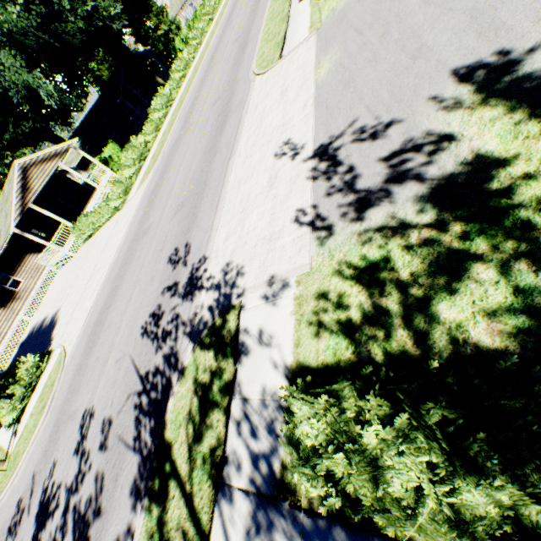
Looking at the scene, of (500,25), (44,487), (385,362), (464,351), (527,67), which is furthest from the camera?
(44,487)

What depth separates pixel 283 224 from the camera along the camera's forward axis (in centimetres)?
602

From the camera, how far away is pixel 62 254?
23594 millimetres

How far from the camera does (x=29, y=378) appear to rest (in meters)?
13.1

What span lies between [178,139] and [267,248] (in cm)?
1497

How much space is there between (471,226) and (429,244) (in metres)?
0.50

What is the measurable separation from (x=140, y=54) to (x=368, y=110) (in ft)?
160

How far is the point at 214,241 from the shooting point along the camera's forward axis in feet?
25.7

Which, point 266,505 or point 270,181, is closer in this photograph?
point 266,505

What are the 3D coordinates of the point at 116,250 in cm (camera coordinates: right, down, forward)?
(-860, -111, 1509)

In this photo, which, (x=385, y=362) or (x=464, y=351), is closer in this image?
(x=464, y=351)

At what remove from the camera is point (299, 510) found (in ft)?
10.5

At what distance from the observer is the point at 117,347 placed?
912 cm

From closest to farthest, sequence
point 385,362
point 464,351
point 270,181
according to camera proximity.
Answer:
point 464,351 → point 385,362 → point 270,181

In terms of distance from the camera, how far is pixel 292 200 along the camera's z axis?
6195mm

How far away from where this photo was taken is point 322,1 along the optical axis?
10969mm

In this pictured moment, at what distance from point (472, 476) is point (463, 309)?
5.46 ft

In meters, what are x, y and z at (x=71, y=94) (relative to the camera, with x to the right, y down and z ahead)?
(-34.36, -30.42, 46.69)

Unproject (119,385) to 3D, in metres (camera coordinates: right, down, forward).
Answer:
(-4.36, 3.31, 7.82)

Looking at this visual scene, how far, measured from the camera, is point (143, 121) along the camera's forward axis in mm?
38875

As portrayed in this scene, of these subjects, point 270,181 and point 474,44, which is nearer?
point 474,44

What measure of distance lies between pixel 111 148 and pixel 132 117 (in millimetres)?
15092

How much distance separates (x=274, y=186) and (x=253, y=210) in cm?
81
